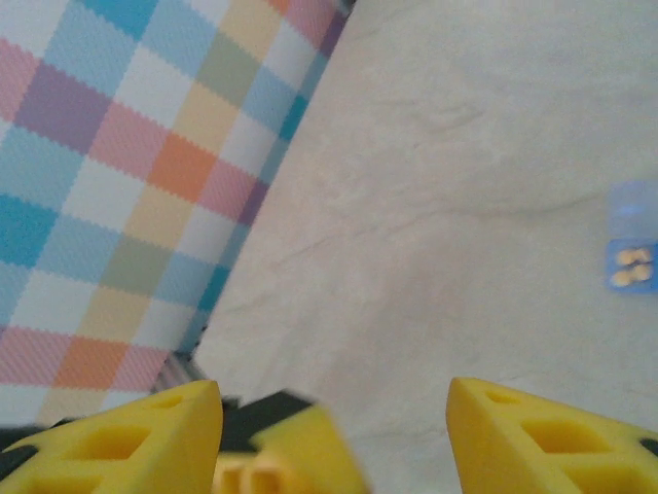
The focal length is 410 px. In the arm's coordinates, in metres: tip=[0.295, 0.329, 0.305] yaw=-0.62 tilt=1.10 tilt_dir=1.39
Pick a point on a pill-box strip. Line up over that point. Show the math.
Pill-box strip: pixel (629, 242)
Where the gripper would land: (589, 438)
Offset right in the picture ≈ 0.066 m
Offset up in the picture ≈ 0.135 m
Picture right, in the arm's axes = (cos(yaw), sin(yaw)) = (cos(-0.62), sin(-0.62)) = (0.814, -0.581)
Picture up, in the arm's axes = (-sin(yaw), cos(yaw)) = (0.581, 0.814)
Move = offset right × picture right + offset up × picture up = 0.066 × (0.814, -0.581) + 0.135 × (0.581, 0.814) = (0.132, 0.072) m
Target = tip + move = (0.295, 0.329) + (0.132, 0.072) = (0.427, 0.401) m
Length of the move = √(0.132² + 0.072²) = 0.150 m
Lined up already (within 0.02 m)? 0.150 ≥ 0.02, so no
